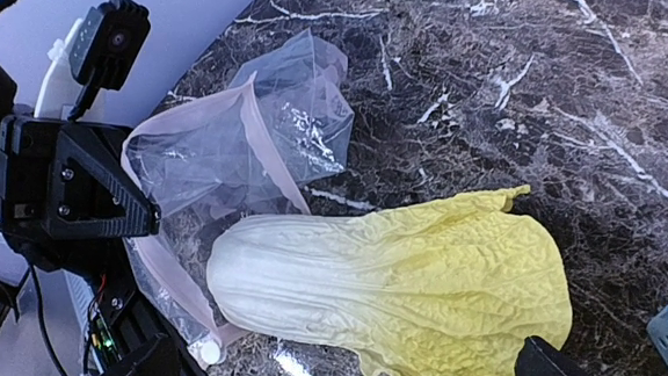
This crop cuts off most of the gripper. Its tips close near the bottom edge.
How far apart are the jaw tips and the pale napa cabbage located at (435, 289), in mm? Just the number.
94
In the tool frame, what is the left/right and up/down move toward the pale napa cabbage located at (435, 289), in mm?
right: 41 / down: 43
